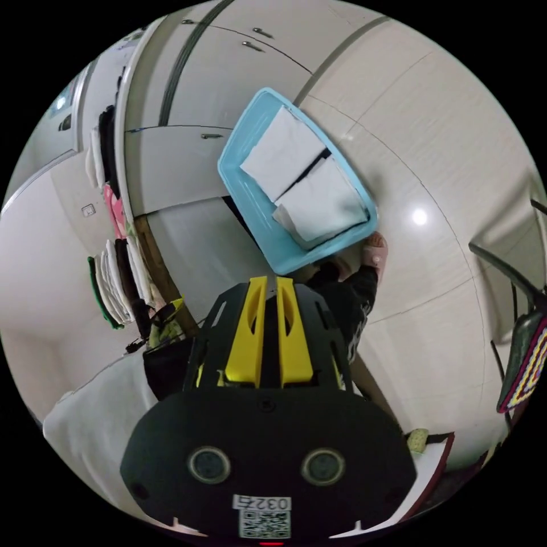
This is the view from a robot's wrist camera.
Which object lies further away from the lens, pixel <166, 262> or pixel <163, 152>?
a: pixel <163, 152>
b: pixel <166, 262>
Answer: b
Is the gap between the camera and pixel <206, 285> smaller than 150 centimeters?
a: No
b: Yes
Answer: b
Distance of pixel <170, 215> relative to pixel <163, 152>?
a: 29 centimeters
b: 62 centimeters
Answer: a
